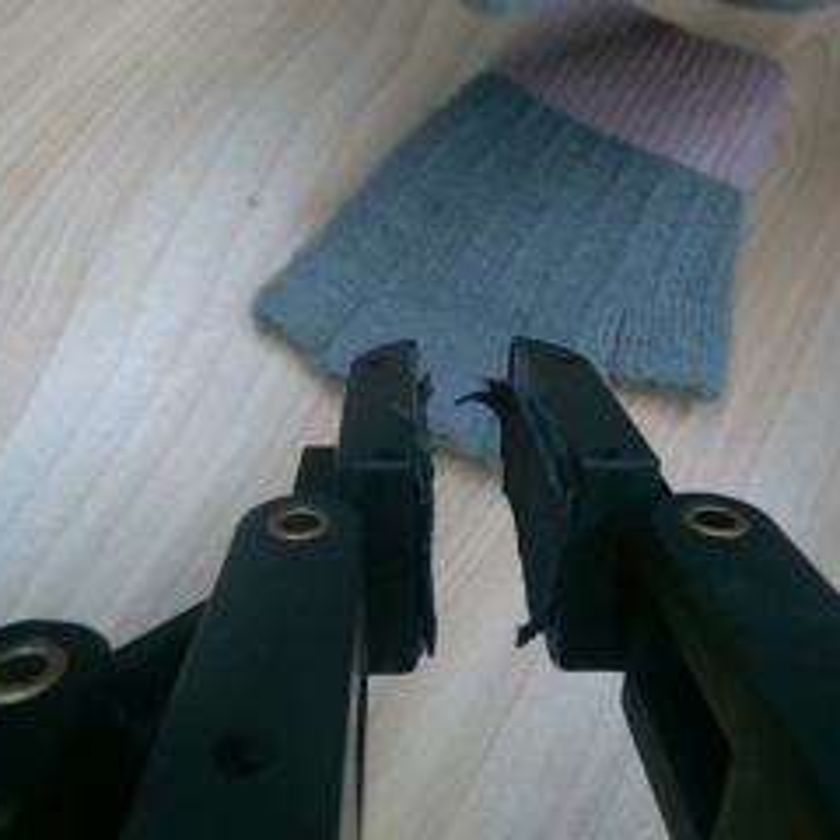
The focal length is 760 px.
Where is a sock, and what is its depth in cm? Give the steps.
Location: (544, 218)
Opposite edges: (435, 112), (719, 387)
Size in the image = √((719 - 435)² + (387 - 112)²) = 395 px
True size ≈ 11.4 cm
Depth = focal length × true size / size in the image = 760 × 11.4 / 395 = 21.9 cm
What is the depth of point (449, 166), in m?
0.218
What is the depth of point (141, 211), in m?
0.205
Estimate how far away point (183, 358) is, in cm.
19.1
